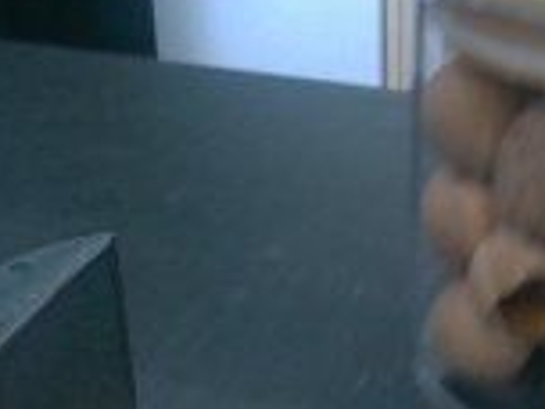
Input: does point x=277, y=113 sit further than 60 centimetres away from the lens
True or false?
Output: False.
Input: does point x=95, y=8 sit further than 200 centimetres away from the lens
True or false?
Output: False.
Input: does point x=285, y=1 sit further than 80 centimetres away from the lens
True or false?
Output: True.
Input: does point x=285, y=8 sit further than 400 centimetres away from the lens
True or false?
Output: False.
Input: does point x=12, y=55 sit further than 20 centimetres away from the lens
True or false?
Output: True.
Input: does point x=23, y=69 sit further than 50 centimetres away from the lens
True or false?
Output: False.
